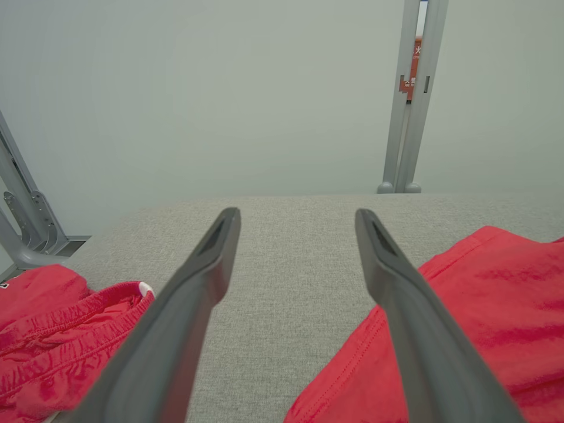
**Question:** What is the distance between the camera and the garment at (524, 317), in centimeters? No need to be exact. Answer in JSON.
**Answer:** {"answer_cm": 23}

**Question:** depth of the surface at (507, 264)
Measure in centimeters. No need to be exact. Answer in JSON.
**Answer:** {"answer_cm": 26}

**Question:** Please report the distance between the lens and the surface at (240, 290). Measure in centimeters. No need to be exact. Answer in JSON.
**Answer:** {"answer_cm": 28}

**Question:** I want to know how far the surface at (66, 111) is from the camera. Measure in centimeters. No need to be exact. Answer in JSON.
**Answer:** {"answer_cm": 69}

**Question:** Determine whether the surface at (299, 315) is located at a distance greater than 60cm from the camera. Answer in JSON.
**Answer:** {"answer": false}

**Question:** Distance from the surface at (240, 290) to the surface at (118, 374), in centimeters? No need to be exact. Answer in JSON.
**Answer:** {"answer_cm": 24}

